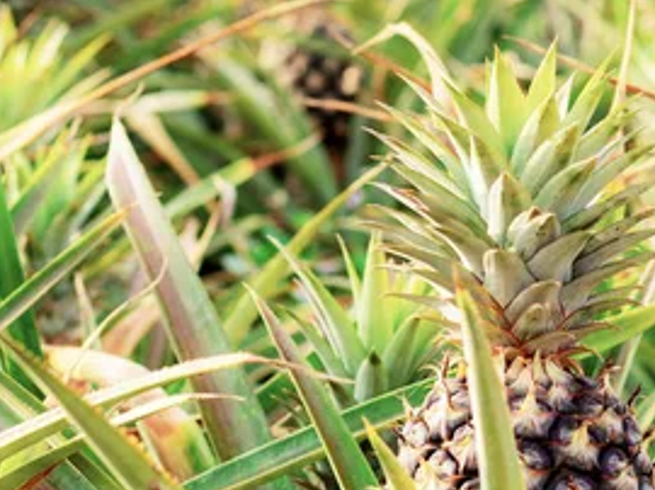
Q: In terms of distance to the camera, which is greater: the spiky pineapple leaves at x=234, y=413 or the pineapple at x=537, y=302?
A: spiky pineapple leaves
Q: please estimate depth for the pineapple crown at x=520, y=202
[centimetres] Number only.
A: 101
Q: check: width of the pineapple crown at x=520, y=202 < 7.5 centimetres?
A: nope
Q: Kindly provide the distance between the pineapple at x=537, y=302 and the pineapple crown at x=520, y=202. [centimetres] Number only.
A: 4
